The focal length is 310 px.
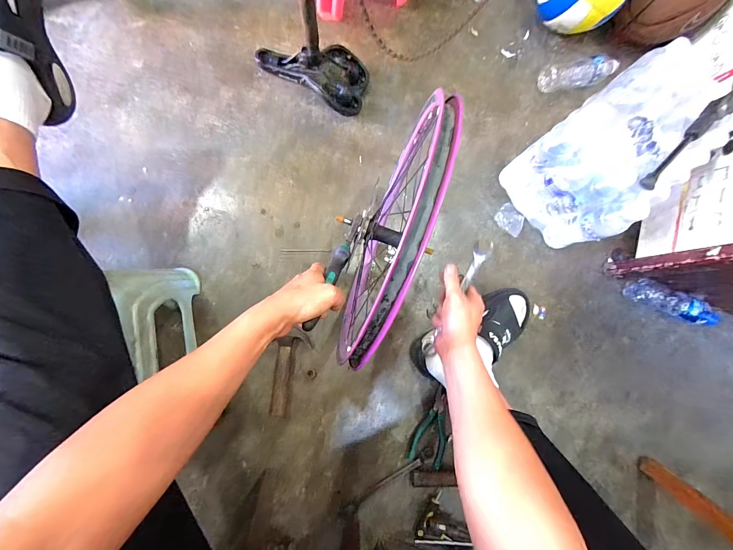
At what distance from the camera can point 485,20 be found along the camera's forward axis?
78.0 cm

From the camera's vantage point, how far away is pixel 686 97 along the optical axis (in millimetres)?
614

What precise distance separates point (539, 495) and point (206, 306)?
61.5 cm

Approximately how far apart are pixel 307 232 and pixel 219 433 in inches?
17.67

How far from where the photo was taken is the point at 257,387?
636mm

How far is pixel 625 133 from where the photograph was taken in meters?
0.575

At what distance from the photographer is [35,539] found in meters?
0.187

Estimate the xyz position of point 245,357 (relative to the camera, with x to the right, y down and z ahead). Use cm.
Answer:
(-12.7, 8.6, 32.4)

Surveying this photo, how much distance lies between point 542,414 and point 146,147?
3.473 feet

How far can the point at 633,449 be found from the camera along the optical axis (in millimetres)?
737

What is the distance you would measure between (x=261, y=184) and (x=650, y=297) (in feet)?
3.124

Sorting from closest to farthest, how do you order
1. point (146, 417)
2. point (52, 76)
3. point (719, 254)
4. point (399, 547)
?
1. point (146, 417)
2. point (52, 76)
3. point (719, 254)
4. point (399, 547)

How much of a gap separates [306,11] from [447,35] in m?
0.410

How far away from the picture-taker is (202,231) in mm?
661

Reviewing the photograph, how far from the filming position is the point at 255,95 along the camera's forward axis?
0.707 m

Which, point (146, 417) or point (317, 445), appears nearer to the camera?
point (146, 417)

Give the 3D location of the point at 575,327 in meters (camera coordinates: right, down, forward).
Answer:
(0.510, 0.129, 0.756)

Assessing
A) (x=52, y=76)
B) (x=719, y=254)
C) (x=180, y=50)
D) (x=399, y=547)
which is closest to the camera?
(x=52, y=76)

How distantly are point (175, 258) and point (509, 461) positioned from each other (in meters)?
0.672

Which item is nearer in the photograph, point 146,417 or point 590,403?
point 146,417

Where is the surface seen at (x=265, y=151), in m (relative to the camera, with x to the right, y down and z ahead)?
(-0.227, -0.276, 0.692)

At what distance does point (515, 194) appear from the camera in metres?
0.745

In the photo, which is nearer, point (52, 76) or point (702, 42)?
point (52, 76)
